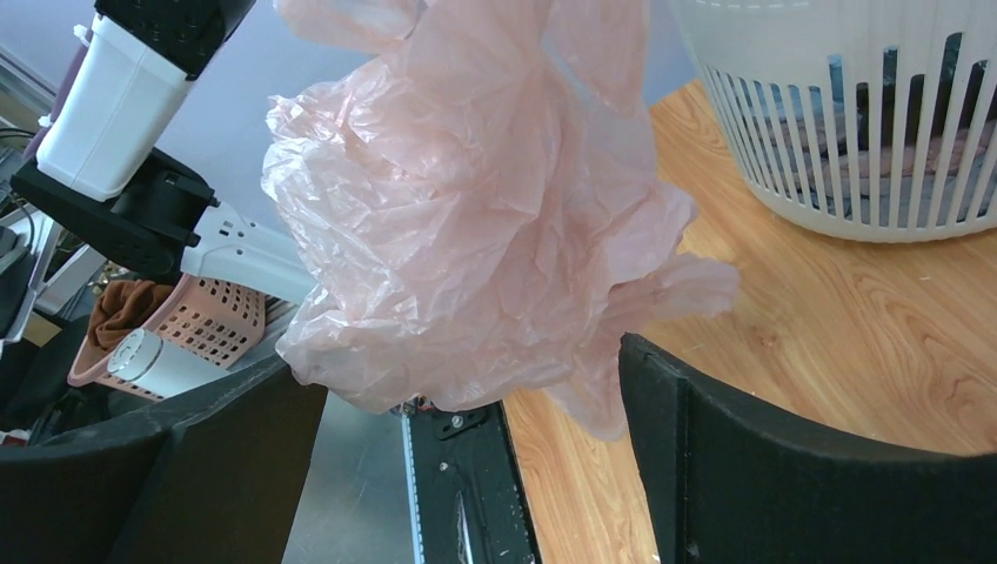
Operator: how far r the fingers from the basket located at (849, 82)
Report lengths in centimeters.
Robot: About 32.4 cm straight-line.
